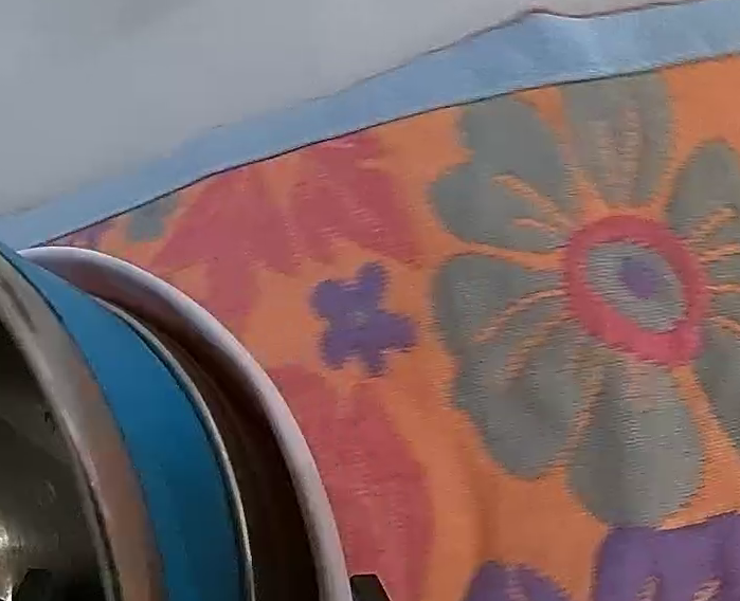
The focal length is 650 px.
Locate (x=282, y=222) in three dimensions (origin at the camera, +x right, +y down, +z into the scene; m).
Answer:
(-0.024, -0.022, 0.180)

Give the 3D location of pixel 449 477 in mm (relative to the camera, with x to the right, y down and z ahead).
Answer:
(20, 41, 149)

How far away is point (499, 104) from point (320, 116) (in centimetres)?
5.3

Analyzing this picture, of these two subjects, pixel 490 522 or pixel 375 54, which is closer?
pixel 490 522

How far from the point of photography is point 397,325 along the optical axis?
0.162 metres

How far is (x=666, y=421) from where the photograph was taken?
0.431 ft

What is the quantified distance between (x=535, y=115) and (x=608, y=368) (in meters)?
0.065

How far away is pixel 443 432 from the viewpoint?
15.3cm

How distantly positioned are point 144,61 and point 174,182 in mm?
62

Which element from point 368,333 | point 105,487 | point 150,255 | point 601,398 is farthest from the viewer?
point 150,255

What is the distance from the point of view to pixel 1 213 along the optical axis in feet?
0.793

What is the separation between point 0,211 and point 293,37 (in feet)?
0.484

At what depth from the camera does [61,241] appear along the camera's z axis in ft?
0.715

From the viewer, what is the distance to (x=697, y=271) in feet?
0.452

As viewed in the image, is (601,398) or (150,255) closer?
(601,398)

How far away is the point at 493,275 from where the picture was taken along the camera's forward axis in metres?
0.155

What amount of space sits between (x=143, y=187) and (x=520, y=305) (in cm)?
13.0

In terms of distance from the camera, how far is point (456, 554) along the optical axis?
14.4 centimetres

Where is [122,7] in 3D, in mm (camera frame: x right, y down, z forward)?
(-95, -129, 241)

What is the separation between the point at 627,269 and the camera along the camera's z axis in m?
0.144

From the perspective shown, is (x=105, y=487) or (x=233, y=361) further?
(x=233, y=361)

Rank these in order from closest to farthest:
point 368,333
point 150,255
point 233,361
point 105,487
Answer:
1. point 105,487
2. point 233,361
3. point 368,333
4. point 150,255

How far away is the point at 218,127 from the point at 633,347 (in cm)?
13.9
